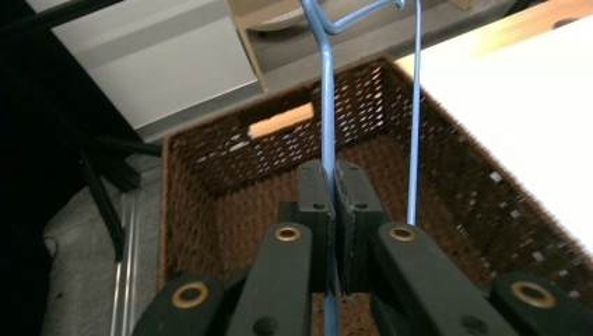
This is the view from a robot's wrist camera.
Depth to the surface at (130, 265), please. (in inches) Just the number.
41.0
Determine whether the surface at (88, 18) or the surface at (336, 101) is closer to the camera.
surface at (336, 101)
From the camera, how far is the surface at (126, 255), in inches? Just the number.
42.1
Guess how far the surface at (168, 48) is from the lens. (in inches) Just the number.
49.0
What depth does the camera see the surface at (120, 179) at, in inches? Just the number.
46.7
